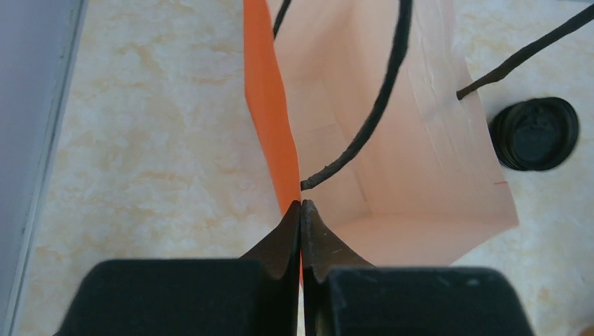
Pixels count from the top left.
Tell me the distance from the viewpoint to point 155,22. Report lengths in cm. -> 43.8
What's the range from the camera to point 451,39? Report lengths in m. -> 0.427
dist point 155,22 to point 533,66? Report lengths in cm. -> 55.3
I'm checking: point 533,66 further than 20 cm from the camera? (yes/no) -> yes
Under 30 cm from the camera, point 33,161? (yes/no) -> no
